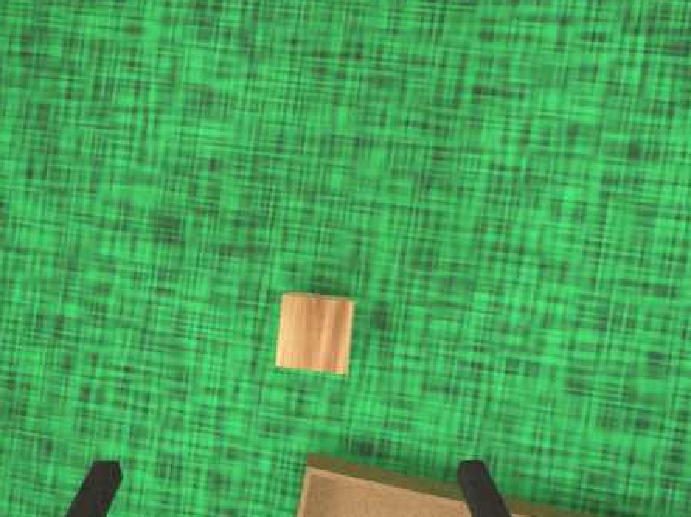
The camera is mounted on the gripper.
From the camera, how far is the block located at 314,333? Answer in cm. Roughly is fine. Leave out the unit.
14
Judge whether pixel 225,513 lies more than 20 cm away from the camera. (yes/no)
No
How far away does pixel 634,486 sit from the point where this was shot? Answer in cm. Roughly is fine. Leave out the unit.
16
